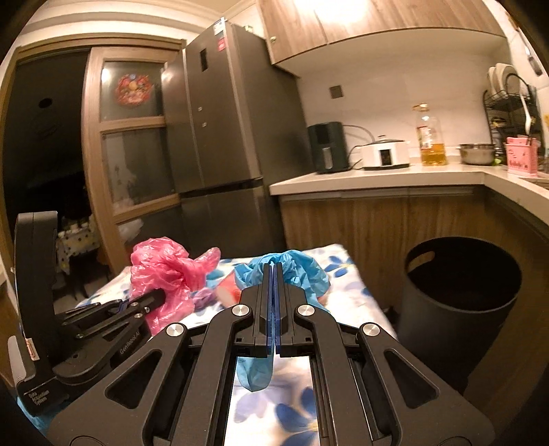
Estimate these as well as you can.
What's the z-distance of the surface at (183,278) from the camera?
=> 193 mm.
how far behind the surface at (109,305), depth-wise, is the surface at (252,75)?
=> 775 mm.
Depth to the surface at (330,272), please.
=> 445 mm.
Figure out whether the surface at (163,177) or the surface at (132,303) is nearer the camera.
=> The surface at (132,303).
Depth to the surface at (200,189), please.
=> 1179 mm.
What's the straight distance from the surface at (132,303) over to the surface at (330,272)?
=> 399 mm.
